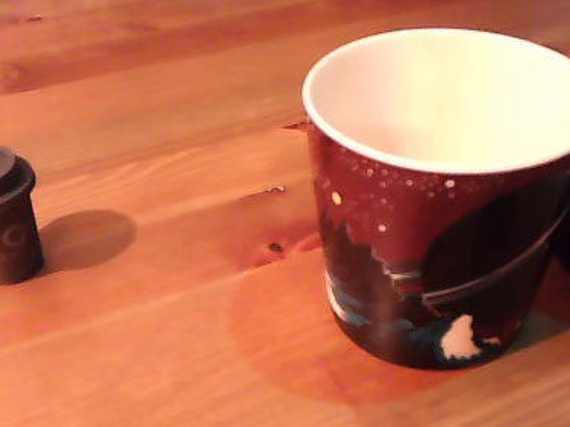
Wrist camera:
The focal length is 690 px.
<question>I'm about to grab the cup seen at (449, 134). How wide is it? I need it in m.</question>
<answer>Around 0.070 metres, I'd say.</answer>
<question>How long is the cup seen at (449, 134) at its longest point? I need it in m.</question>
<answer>I'd guess 0.106 metres.</answer>
